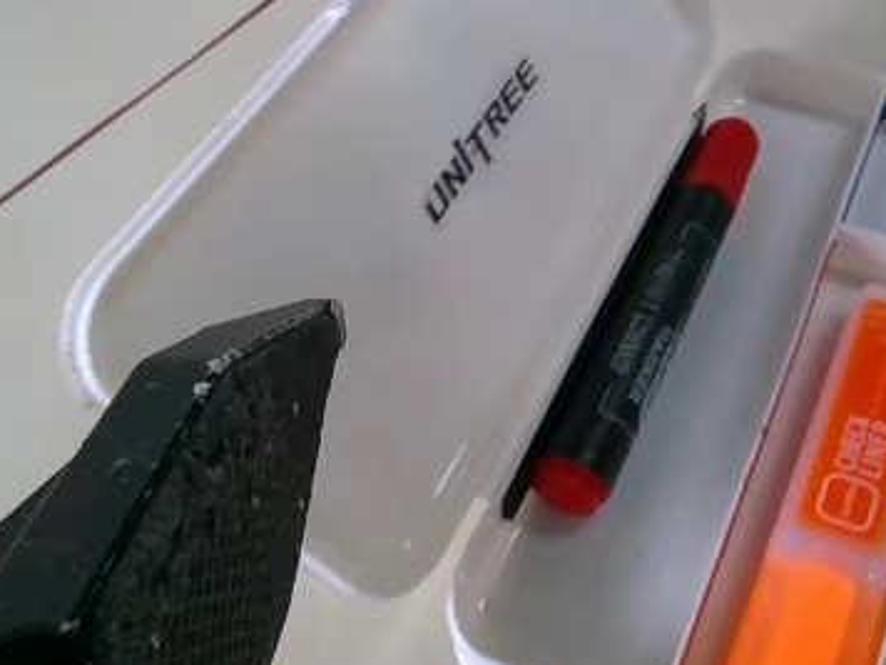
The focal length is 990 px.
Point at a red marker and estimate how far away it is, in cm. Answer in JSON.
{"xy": [586, 447], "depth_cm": 21.0}
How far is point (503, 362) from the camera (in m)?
0.220
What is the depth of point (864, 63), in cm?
31.4
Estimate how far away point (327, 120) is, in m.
0.193
